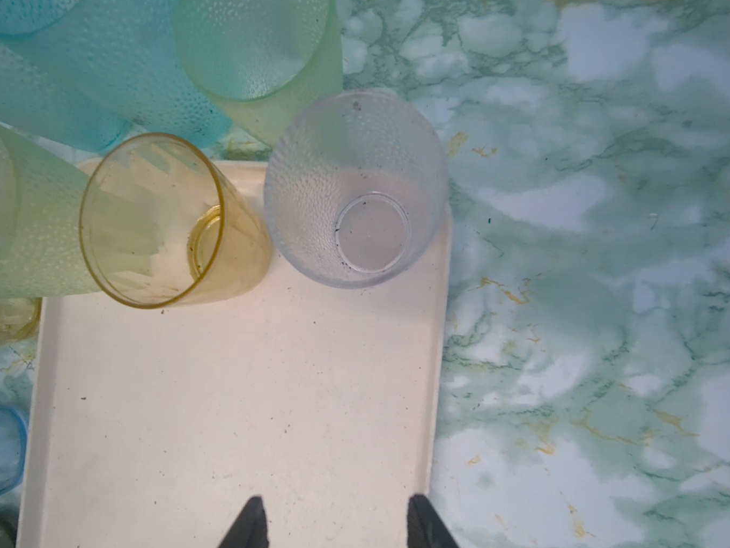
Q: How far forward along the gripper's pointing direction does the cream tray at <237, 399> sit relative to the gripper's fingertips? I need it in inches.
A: 5
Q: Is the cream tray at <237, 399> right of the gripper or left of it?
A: left
